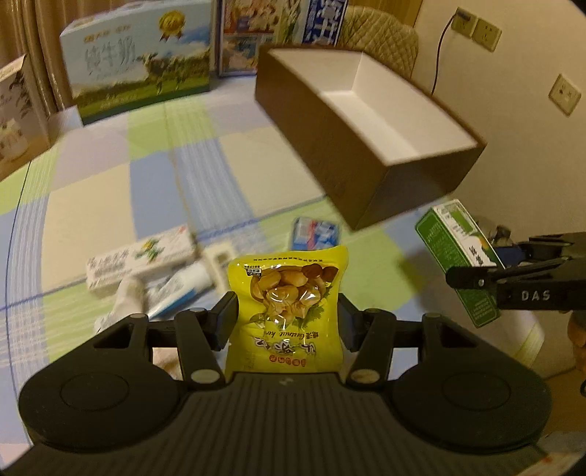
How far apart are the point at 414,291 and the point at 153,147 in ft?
1.386

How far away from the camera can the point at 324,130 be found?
1.041 ft

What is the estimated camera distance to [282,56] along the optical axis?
0.429 m

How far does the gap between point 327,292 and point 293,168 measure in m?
0.283

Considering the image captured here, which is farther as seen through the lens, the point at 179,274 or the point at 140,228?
the point at 140,228

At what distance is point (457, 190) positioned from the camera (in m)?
0.836

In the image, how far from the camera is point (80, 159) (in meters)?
0.345

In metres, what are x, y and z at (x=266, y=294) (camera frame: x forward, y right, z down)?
(0.138, -0.010, 0.032)

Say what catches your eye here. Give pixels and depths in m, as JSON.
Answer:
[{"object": "checkered tablecloth", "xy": [110, 198], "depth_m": 0.313}]

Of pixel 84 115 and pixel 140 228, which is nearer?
pixel 140 228

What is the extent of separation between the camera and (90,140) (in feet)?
1.221

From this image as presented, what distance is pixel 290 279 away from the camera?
140 millimetres

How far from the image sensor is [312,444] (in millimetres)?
40

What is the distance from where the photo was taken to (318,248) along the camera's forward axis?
279 mm

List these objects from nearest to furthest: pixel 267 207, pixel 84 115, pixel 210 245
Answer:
1. pixel 210 245
2. pixel 267 207
3. pixel 84 115

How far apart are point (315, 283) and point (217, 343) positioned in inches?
2.41

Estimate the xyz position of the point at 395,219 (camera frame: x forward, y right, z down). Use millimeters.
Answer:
(362, 152, -19)

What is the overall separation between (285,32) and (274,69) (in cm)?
20.4
